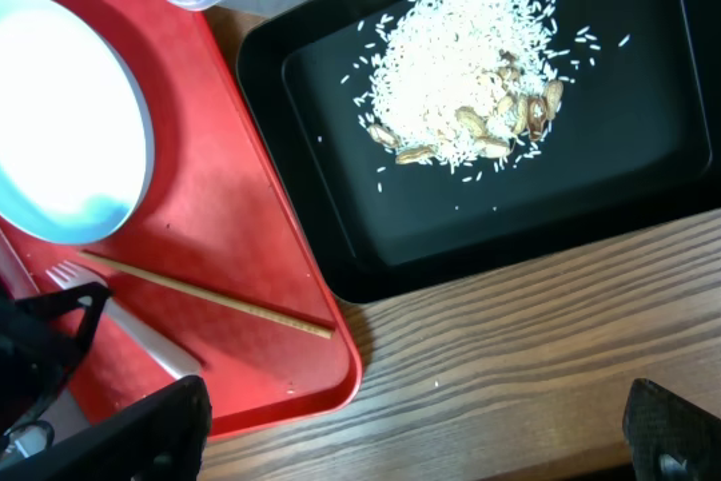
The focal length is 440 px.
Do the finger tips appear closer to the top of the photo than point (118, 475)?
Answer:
yes
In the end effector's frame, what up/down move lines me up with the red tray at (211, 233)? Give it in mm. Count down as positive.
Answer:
+68
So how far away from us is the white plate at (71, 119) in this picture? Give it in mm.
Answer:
338
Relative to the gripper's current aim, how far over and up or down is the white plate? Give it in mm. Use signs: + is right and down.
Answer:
-274, -17
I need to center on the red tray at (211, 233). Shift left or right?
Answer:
left
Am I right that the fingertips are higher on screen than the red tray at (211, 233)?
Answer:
no
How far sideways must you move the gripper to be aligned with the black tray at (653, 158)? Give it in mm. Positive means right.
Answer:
+148
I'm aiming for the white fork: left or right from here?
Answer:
left
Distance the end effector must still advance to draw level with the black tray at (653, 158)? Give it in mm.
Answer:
198
